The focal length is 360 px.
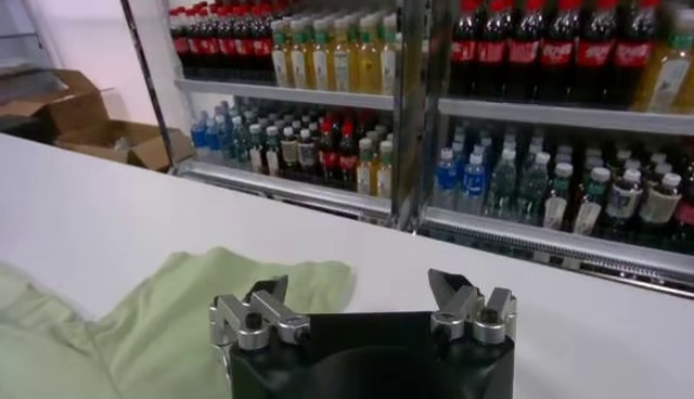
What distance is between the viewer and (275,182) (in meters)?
1.276

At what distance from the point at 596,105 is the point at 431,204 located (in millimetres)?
485

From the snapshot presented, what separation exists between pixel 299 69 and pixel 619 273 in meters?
1.024

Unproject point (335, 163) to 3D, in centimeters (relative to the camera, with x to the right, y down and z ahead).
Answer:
(-5.1, -13.3, 118.8)

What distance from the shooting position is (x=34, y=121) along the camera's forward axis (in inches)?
84.60

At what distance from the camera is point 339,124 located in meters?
1.200

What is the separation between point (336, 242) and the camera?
0.337m

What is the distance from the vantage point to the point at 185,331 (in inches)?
9.97

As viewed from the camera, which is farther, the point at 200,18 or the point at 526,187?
the point at 200,18

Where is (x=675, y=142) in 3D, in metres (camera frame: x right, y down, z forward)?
(0.844, -0.159, 0.929)

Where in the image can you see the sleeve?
(184, 304)

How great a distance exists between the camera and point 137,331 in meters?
0.255

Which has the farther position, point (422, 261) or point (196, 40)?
point (196, 40)

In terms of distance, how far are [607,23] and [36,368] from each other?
3.380 ft

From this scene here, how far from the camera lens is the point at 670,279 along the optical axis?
0.852m

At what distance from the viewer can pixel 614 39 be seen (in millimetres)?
761

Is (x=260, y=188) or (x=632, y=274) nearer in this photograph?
(x=632, y=274)

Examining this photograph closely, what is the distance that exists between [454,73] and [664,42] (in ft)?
1.392
